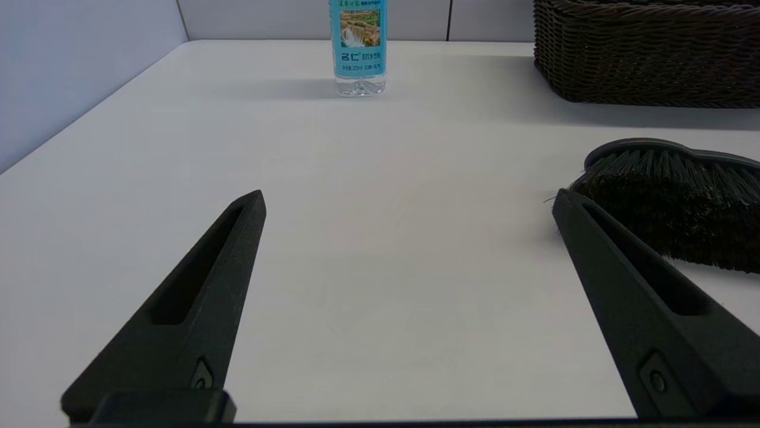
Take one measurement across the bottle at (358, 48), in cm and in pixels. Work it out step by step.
Physical size ≈ 5.5 cm
Edge pixels: (332, 48), (386, 48)
Size in pixels = 386 − 332 = 54 px
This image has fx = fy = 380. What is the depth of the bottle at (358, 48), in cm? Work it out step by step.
Depth = focal length × physical size ÷ size in pixels = 380 × 5.5 ÷ 54 = 38.7 cm
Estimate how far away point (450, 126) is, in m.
0.379
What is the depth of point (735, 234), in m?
0.225
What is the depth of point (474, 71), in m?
0.498
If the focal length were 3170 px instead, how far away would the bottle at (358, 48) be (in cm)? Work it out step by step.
Depth = focal length × physical size ÷ size in pixels = 3170 × 5.5 ÷ 54 = 322.9 cm
